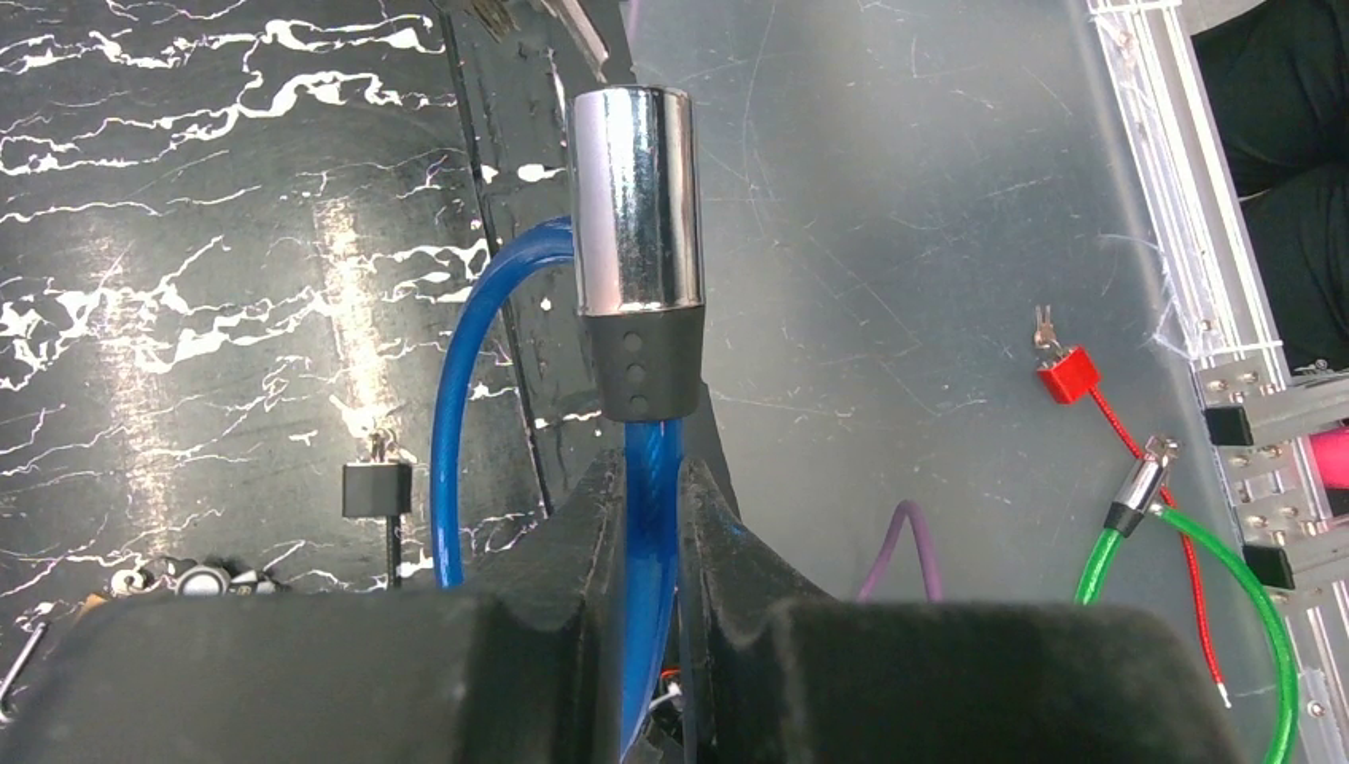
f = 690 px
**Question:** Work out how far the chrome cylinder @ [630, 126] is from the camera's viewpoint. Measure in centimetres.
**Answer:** Estimated at 11.7 centimetres.

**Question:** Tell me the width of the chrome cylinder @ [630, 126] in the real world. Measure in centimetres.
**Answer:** Close to 2.2 centimetres.

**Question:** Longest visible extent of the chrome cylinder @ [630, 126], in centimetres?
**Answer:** Roughly 3.9 centimetres.

